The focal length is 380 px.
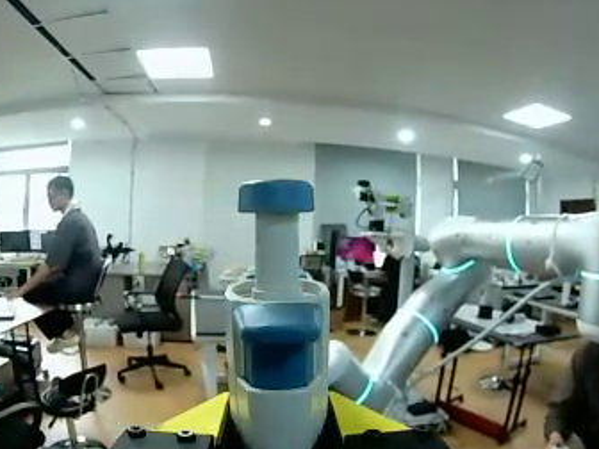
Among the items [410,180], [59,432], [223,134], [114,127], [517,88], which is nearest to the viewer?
[59,432]

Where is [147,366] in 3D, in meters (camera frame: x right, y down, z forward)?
(-1.236, 1.144, 2.748)

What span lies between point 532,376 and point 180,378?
3192mm

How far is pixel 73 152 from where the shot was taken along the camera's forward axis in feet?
15.894

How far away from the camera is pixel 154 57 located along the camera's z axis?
264.6 centimetres

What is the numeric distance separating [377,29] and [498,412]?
292.0 centimetres

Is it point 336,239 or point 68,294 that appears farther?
point 336,239

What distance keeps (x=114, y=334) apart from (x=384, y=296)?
313.7 centimetres

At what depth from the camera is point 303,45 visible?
2702 millimetres

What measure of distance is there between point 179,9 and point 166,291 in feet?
7.014

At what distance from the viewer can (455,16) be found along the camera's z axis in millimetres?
2048

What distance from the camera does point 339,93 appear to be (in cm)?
376.1

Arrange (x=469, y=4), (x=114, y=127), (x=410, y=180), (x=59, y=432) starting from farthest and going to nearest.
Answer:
(x=410, y=180)
(x=114, y=127)
(x=469, y=4)
(x=59, y=432)

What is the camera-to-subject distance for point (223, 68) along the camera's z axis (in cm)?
313.4

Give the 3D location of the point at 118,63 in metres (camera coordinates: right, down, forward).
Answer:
(-1.507, -1.412, 2.757)

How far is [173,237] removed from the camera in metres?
5.056

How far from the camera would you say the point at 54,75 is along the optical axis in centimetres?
273.6

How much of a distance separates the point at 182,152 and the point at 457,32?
399.6cm

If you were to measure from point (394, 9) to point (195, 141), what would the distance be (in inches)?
146.83

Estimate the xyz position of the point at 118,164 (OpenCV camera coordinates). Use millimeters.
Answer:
(-2584, -903, 4975)

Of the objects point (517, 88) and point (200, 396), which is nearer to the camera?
point (200, 396)

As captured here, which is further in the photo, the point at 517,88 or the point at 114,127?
the point at 114,127

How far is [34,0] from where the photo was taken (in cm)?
157.9
